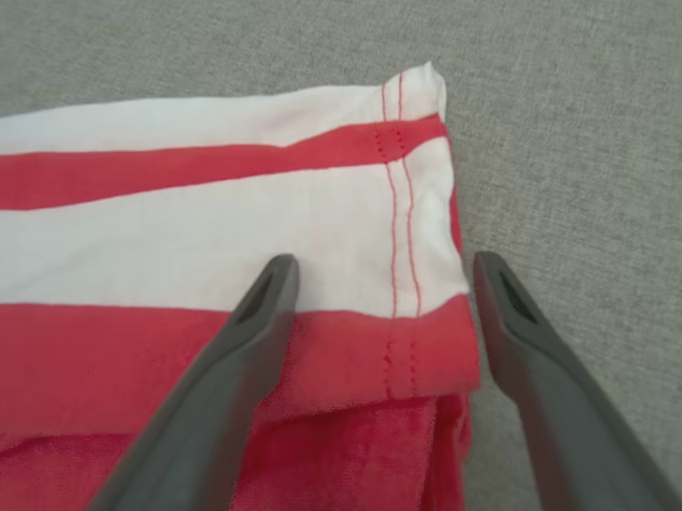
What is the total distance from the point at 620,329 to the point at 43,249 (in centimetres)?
15.9

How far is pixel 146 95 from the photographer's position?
0.154m

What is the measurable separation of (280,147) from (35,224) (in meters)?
0.077

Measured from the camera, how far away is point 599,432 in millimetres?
63

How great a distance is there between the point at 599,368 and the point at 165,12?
18.9 cm

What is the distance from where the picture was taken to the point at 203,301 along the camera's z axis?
4.56 inches

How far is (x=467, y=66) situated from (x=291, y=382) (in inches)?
4.38

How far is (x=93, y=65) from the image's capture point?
164 millimetres

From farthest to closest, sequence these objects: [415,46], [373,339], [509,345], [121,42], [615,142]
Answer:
[121,42]
[415,46]
[615,142]
[373,339]
[509,345]

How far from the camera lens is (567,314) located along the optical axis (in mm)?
110

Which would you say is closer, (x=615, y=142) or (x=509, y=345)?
(x=509, y=345)

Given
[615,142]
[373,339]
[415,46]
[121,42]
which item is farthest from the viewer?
[121,42]

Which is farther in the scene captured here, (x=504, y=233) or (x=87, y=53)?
(x=87, y=53)

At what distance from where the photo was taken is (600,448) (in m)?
0.062

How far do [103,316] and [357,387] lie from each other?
0.069 m

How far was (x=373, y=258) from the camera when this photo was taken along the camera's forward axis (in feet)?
0.365

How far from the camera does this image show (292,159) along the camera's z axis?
12.8 centimetres

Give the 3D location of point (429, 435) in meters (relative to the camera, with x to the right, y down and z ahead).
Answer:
(0.019, 0.037, 0.094)

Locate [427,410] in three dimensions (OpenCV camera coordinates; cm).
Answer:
(1.8, 3.3, 9.5)

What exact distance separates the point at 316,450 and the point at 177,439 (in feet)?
0.135

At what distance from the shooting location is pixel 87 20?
17.3 centimetres

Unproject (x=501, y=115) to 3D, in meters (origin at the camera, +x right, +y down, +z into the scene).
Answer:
(0.049, -0.043, 0.131)

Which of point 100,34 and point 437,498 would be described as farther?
point 100,34
